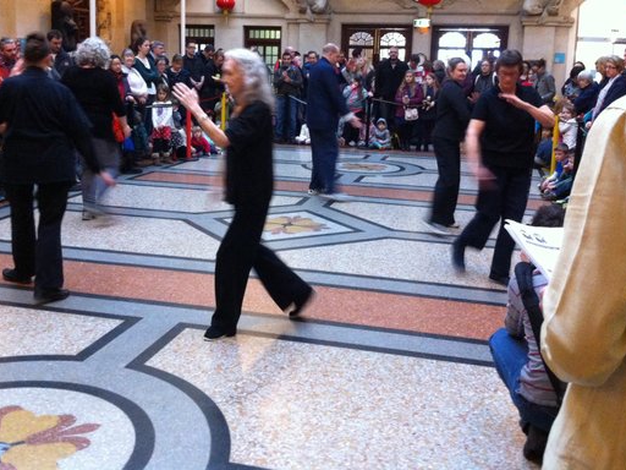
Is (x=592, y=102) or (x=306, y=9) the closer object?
(x=592, y=102)

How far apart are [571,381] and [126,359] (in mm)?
2717

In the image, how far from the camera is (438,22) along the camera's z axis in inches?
709

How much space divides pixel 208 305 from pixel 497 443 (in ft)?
6.67

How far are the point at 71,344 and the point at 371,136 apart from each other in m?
9.85

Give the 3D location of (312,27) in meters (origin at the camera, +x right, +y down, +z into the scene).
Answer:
(-0.01, -4.88, 18.09)

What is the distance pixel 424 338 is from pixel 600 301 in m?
2.88

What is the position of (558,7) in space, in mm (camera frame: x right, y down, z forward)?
(5405, -5001, 17015)

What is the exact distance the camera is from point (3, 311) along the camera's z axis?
13.6 feet

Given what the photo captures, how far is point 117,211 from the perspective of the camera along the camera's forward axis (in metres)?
7.00

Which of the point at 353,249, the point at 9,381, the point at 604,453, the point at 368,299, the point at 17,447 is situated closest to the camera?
the point at 604,453

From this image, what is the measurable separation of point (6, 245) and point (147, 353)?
248 cm

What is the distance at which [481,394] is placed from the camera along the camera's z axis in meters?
3.26

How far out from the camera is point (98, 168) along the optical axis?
4447mm

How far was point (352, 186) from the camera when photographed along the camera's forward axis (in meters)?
8.77

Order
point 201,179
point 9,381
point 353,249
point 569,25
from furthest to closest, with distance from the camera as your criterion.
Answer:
point 569,25, point 201,179, point 353,249, point 9,381

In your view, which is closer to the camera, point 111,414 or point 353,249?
point 111,414

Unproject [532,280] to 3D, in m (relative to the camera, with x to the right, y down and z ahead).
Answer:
(0.75, 0.16, 2.62)

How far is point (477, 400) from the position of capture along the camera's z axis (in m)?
3.20

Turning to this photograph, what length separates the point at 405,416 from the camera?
119 inches

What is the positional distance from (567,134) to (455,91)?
3.64 metres

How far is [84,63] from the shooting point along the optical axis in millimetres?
6019

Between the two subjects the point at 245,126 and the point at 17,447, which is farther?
the point at 245,126
